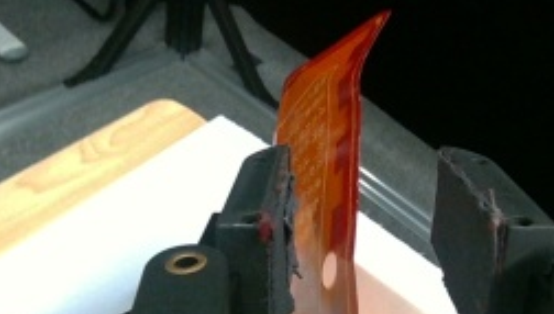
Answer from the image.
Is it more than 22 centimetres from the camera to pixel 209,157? Yes
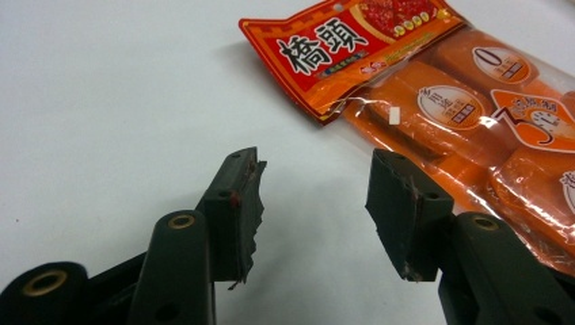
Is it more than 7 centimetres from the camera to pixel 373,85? Yes
